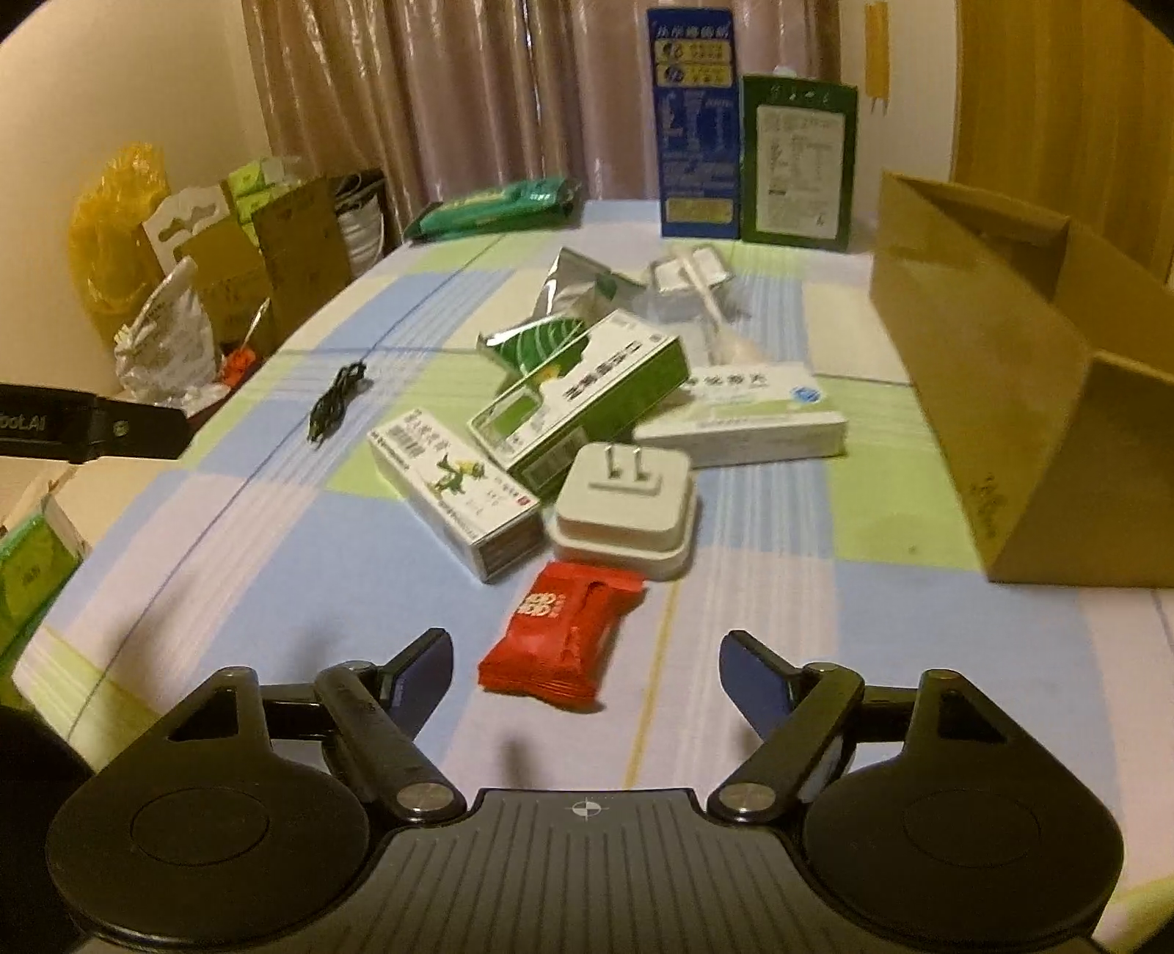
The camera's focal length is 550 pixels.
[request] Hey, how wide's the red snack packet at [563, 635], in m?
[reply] 0.039 m
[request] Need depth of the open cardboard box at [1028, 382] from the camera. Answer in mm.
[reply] 178 mm
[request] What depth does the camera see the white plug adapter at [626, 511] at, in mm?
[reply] 238 mm
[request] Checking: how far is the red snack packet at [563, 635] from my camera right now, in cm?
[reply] 20.3 cm
